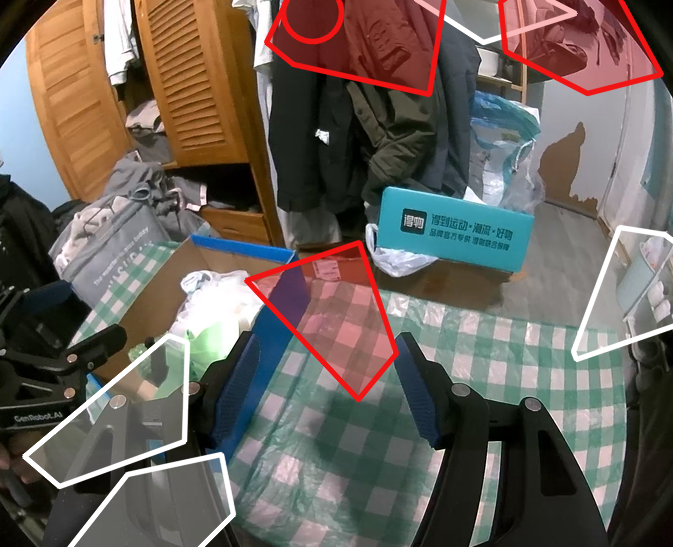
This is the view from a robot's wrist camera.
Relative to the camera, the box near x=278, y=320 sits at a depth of 13.1 inches.
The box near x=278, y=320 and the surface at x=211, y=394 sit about 10.5 inches from each other.
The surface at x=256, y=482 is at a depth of 9.2 inches.
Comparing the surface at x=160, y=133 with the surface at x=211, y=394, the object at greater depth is the surface at x=160, y=133.
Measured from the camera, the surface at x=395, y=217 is 21.1 inches away.
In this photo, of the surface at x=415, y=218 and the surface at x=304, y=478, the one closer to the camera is the surface at x=304, y=478.
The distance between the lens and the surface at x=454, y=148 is 18.0 inches.
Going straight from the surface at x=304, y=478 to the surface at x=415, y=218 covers 19.4 inches.
